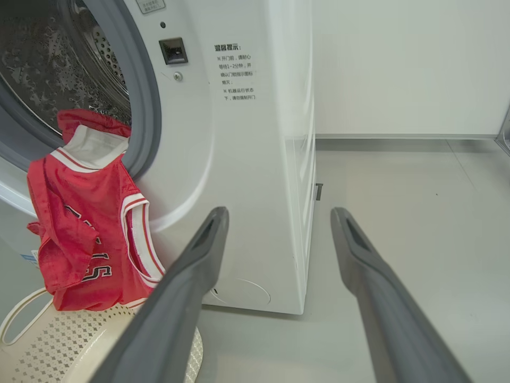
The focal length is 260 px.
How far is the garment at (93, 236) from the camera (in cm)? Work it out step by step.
Real size ~ 33.6 cm
Opposite edges: (64, 110), (109, 306)
Apparent size = sqrt((109 - 64)**2 + (306 - 110)**2) = 201 px
Depth = focal length * real size / apparent size = 260 * 33.6 / 201 = 43.5 cm
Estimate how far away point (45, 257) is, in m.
0.366
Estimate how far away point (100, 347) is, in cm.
49.0
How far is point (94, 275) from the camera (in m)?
0.424
